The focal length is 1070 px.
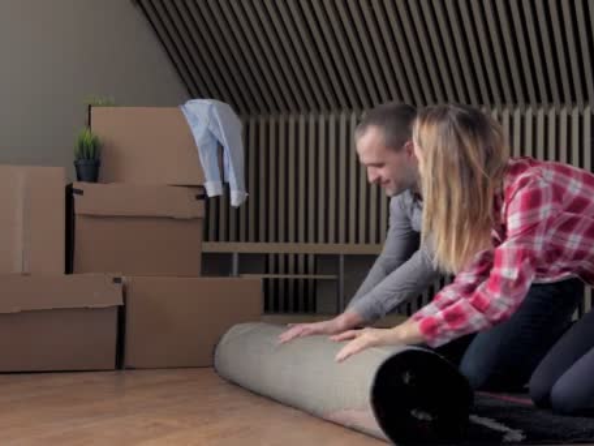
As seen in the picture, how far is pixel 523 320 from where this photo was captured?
10.5 ft

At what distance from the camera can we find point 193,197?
4.45 meters

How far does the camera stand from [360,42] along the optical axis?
19.8ft

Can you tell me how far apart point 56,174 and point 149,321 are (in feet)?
2.23

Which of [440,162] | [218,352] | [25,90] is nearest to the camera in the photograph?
[440,162]

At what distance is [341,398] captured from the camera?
7.98 ft

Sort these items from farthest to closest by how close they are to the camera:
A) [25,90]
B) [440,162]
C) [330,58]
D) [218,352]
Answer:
1. [330,58]
2. [25,90]
3. [218,352]
4. [440,162]

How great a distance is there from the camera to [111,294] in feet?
13.4

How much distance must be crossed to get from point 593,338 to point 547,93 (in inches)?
133

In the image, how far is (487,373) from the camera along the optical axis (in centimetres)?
318

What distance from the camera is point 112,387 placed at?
342cm

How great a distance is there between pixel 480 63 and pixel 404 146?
3.32 meters

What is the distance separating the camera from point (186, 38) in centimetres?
624

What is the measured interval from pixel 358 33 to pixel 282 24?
47 centimetres

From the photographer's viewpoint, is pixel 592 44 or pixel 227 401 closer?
pixel 227 401

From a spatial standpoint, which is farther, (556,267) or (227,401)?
(227,401)

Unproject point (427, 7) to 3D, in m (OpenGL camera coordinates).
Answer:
(0.70, 1.15, -5.73)

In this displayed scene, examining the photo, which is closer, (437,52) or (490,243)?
(490,243)

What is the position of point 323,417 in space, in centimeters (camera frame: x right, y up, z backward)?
(6, -47, -259)

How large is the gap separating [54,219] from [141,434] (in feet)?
6.44

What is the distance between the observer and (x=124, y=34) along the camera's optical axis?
19.6 ft

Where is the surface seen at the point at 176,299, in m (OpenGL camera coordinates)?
(-0.48, -0.30, -4.27)

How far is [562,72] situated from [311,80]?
1.43 metres
